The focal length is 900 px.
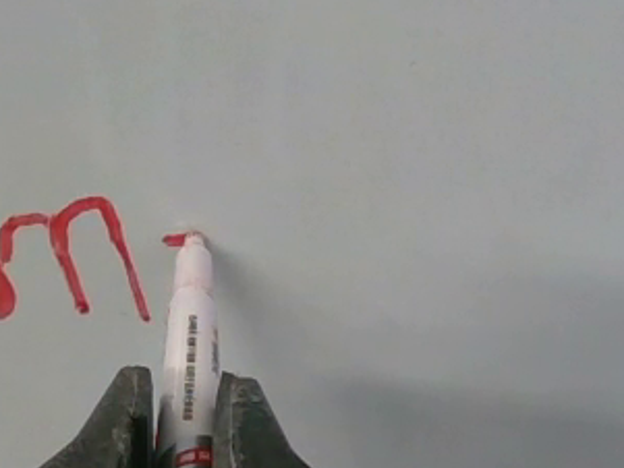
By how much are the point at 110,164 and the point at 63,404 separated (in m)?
0.059

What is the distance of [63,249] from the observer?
0.617ft

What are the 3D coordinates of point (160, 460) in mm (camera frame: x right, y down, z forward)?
(-19, 28, 108)

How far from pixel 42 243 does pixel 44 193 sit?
11mm

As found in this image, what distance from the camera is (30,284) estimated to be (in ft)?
0.623

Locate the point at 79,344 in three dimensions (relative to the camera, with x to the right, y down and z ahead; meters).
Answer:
(-0.052, 0.025, 0.196)

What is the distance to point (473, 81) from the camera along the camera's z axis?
18.5 centimetres

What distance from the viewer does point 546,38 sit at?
7.23 inches

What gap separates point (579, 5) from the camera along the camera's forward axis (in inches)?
7.18

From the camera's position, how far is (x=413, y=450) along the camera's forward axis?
0.693ft

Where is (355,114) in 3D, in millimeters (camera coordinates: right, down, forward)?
(8, -24, 185)

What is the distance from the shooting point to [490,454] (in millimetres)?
213

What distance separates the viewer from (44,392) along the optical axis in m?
0.200

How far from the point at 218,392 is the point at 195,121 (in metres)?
0.065

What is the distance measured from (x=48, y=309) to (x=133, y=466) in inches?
3.76

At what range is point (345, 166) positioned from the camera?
18.8cm

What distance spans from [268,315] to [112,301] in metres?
0.034
